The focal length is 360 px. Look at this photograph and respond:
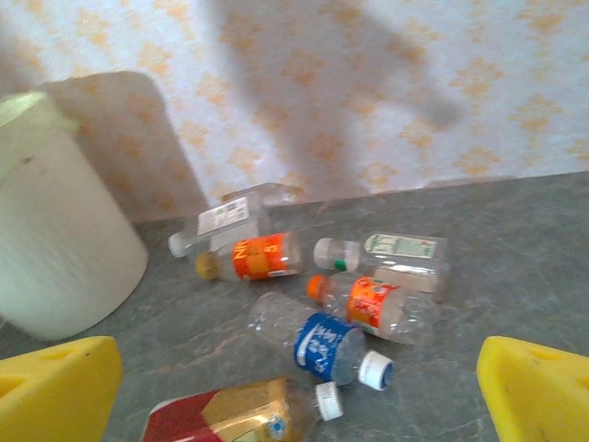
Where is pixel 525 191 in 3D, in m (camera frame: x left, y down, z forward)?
(-0.318, -0.036, 0.498)

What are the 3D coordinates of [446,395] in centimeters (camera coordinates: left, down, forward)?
(-14.0, 16.7, 33.5)

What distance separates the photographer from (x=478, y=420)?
31.3 cm

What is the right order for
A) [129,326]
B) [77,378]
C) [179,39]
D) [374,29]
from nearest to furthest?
[77,378] < [374,29] < [179,39] < [129,326]

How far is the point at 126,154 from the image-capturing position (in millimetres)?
660

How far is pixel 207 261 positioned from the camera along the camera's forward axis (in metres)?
0.529

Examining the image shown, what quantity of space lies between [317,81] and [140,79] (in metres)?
0.279

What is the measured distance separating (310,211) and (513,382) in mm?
534

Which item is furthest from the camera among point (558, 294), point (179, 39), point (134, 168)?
point (134, 168)

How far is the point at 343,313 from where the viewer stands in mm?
401

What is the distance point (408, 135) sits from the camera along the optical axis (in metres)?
0.519

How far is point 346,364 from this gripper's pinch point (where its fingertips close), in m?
0.269

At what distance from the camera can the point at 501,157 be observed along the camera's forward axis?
0.509 m

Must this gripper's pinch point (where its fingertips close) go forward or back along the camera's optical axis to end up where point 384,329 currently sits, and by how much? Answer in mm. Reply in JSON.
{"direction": "forward", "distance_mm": 269}

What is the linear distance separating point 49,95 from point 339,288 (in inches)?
23.21

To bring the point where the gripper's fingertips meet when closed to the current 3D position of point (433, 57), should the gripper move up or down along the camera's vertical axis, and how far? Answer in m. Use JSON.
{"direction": "up", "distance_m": 0.234}

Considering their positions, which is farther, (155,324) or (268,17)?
(155,324)

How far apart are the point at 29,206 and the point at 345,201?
44.1 centimetres

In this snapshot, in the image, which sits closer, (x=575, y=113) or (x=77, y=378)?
(x=77, y=378)

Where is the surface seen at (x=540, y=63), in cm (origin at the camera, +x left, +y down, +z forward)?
(-28.8, -18.4, 42.3)

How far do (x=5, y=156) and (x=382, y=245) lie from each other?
446mm

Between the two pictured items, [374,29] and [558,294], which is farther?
[374,29]

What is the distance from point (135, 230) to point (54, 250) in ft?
0.862

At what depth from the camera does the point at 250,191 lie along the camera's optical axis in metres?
0.655

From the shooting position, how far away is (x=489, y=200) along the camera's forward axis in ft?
1.663

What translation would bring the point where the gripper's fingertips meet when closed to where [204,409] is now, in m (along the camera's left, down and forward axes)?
(0.086, 0.139, 0.233)

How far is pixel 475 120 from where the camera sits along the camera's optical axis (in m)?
0.483
